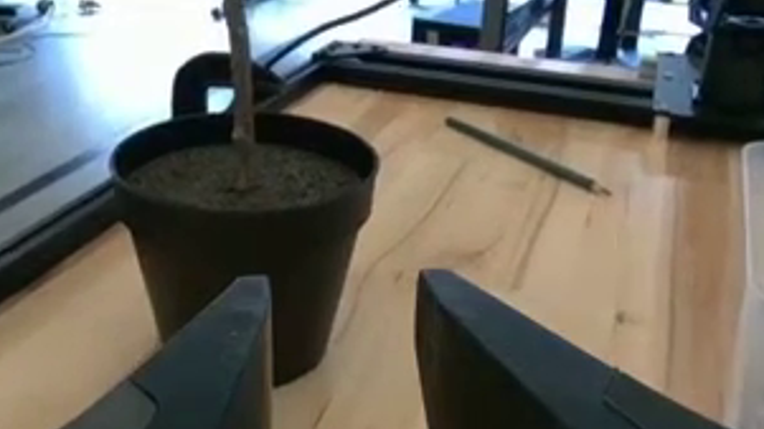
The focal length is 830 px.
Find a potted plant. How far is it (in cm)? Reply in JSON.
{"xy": [242, 184], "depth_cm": 37.8}
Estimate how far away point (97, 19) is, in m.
4.69
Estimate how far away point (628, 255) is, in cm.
49.4
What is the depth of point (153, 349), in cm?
40.4
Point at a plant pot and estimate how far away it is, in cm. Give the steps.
Pixel: (201, 244)
Edge pixels: (118, 196), (346, 268)
Span in the image = sqrt((346 - 118)**2 + (268 - 196)**2) = 239 px
True span ~ 10.3 cm
Depth = focal length * true span / span in the image = 830 * 10.3 / 239 = 35.8 cm
